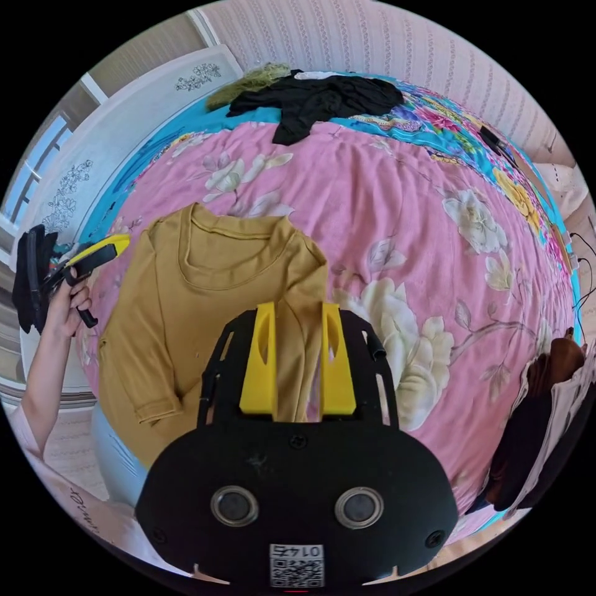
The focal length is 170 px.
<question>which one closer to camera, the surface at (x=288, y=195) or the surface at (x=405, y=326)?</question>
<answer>the surface at (x=405, y=326)</answer>
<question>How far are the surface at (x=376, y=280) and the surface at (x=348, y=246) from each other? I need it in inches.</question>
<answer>1.9in</answer>
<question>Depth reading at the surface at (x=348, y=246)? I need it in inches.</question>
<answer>6.9in</answer>
